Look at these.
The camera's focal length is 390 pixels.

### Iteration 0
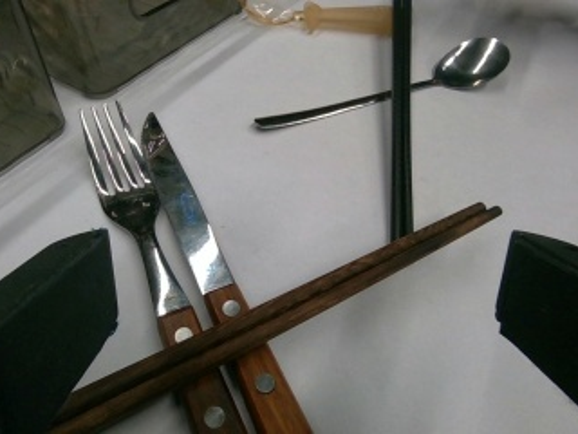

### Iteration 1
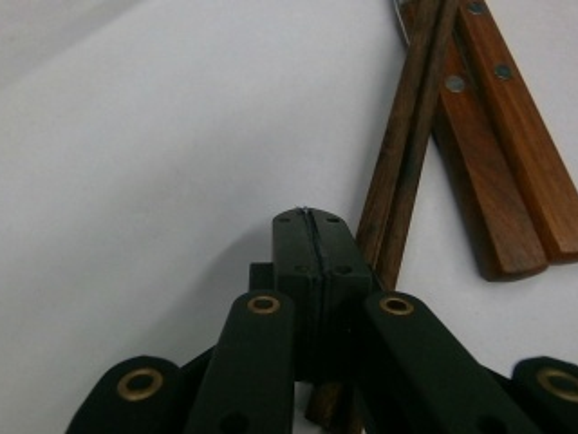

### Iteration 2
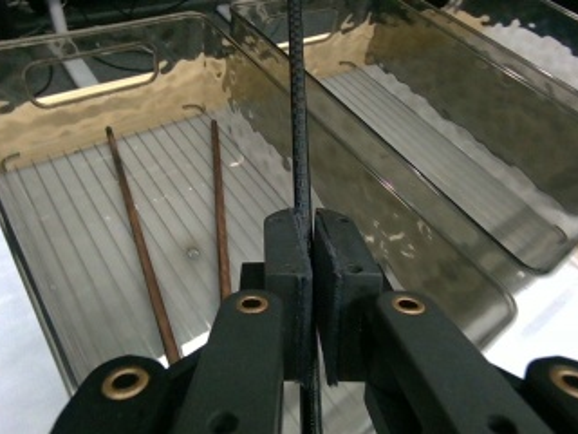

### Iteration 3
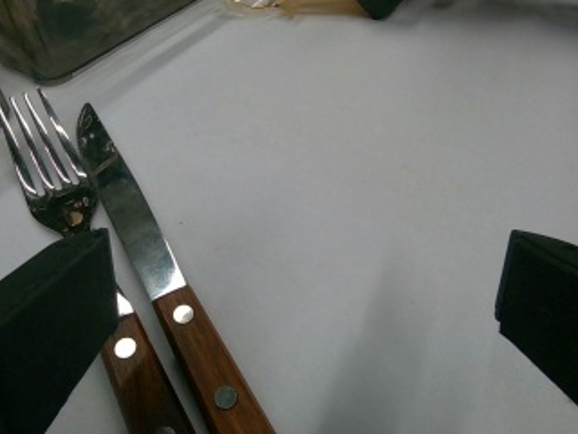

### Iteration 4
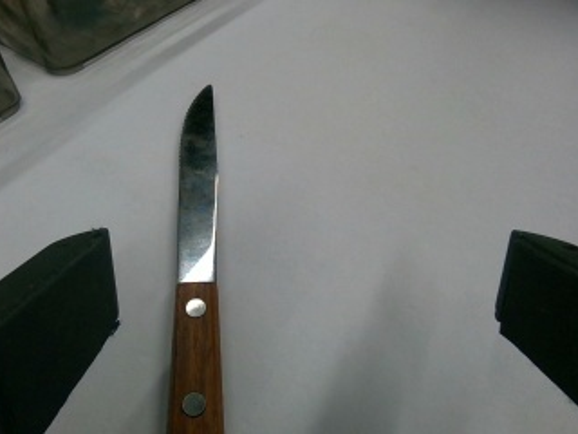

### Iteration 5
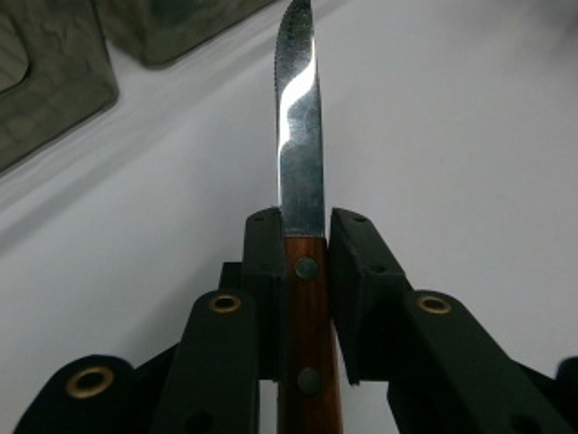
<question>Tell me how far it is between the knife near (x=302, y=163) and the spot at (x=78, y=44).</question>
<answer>It's about 11 cm.</answer>
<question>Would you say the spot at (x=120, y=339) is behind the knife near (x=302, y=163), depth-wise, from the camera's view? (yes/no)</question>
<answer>yes</answer>
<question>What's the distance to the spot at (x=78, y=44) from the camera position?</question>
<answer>Roughly 15 cm.</answer>
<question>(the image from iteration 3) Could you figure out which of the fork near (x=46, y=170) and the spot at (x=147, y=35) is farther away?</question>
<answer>It's the spot at (x=147, y=35).</answer>
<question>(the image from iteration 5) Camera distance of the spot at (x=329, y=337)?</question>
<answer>Around 8 cm.</answer>
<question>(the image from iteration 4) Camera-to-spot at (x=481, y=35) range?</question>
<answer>I'd say 27 cm.</answer>
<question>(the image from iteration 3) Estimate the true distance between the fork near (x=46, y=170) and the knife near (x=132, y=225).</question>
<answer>The distance is about 5 cm.</answer>
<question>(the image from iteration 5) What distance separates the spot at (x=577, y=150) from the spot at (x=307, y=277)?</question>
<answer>I'd say 18 cm.</answer>
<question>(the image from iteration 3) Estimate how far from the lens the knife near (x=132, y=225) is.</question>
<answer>14 cm from the camera.</answer>
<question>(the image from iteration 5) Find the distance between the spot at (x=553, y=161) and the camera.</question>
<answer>That's 19 cm.</answer>
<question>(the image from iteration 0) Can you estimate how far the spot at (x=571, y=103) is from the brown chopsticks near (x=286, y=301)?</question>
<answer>That's roughly 26 cm.</answer>
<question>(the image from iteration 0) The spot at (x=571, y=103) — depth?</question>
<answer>Depth: 27 cm.</answer>
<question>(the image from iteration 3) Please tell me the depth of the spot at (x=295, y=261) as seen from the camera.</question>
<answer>About 15 cm from the camera.</answer>
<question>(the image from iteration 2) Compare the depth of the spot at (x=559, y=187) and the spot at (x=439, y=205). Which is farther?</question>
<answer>The spot at (x=559, y=187) is farther.</answer>
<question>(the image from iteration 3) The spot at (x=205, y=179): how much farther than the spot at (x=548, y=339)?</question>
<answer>It's 9 cm farther away.</answer>
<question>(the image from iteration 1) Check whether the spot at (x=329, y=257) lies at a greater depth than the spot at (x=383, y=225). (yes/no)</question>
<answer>no</answer>
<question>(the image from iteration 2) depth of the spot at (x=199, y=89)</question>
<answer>The depth is 30 cm.</answer>
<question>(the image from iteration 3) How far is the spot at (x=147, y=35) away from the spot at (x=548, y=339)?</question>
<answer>Best guess: 24 cm.</answer>
